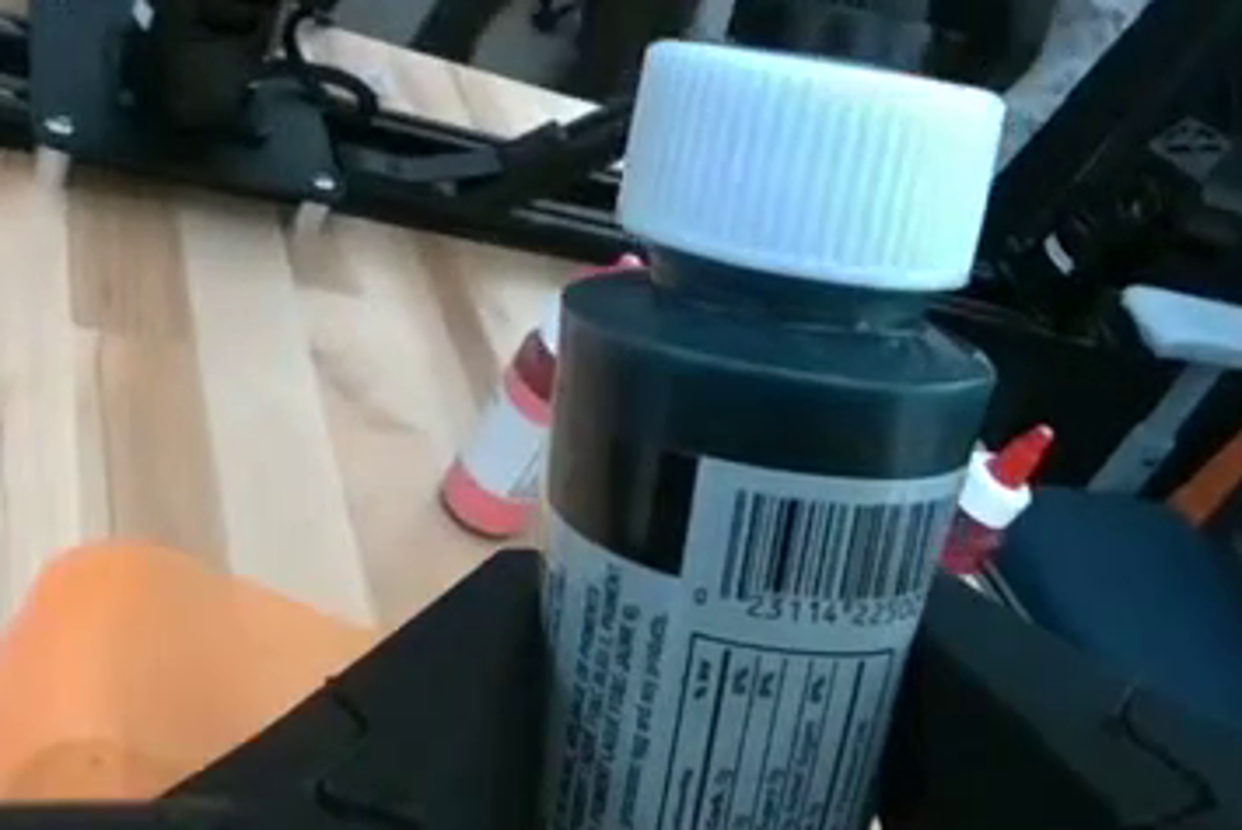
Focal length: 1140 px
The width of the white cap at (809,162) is 1.5 cm.
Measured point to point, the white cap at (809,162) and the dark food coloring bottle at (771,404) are 1.7 cm apart.
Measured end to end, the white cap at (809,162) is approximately 2.6 cm.
